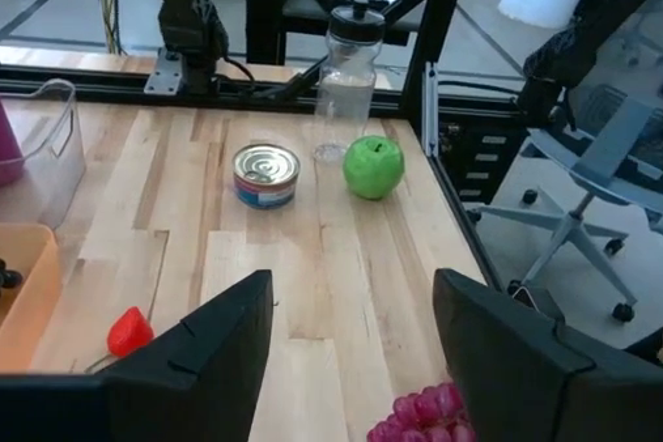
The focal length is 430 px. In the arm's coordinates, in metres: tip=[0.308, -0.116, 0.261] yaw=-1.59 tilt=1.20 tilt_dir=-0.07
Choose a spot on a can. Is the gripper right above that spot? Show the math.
Can: pixel (266, 162)
Going straight down, the gripper lands: below the picture
Gap right in the picture ≈ -0.047 m
Gap up in the picture ≈ 0.372 m
Picture right, in the arm's axes = (cos(yaw), sin(yaw)) = (cos(-1.59), sin(-1.59)) = (-0.019, -1.000)
Picture up, in the arm's axes = (-sin(yaw), cos(yaw)) = (1.000, -0.019)
Move = gap right · picture right + gap up · picture up = -0.047 · (-0.019, -1.000) + 0.372 · (1.000, -0.019) = (0.373, 0.040) m
New position = tip + move = (0.308, -0.116) + (0.373, 0.040) = (0.681, -0.076) m
Length of the move = √(0.373² + 0.040²) = 0.375 m
Lined up (within 0.02 m)? 0.375 ≥ 0.02, so no
